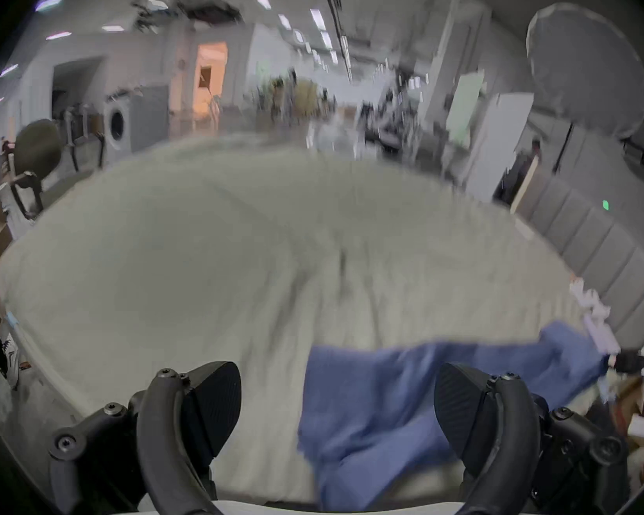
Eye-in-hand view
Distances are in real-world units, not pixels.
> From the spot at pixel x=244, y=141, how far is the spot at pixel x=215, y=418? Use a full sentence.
The distance of the spot at pixel x=244, y=141 from the spot at pixel x=215, y=418 is about 100.8 centimetres.
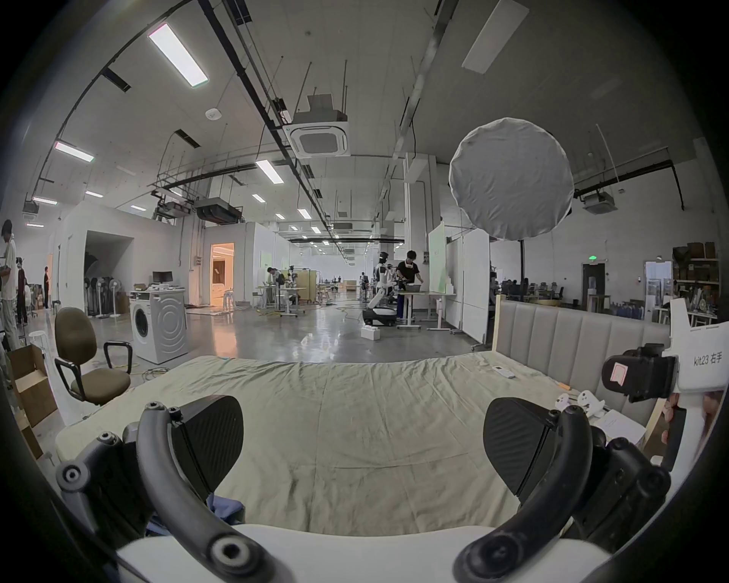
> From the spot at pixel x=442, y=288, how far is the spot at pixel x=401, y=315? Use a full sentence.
The distance of the spot at pixel x=442, y=288 from the spot at pixel x=401, y=315 is about 133.0 centimetres.
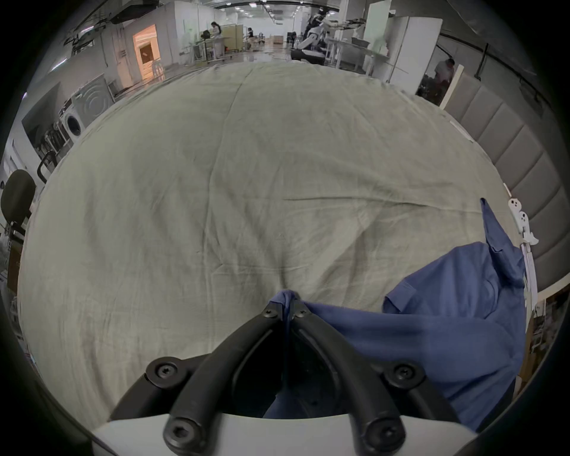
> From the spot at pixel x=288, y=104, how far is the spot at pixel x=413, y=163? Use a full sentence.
The distance of the spot at pixel x=288, y=104 from the spot at pixel x=413, y=163 is about 19.4 centimetres.
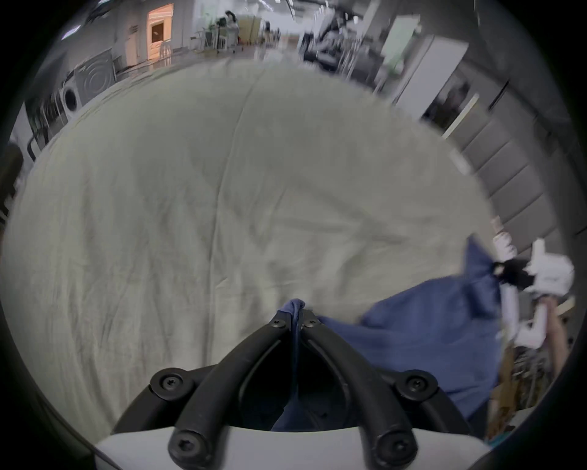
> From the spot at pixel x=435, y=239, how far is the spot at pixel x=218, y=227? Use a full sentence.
The distance of the spot at pixel x=435, y=239 from the spot at pixel x=218, y=227 is about 32.1 centimetres.
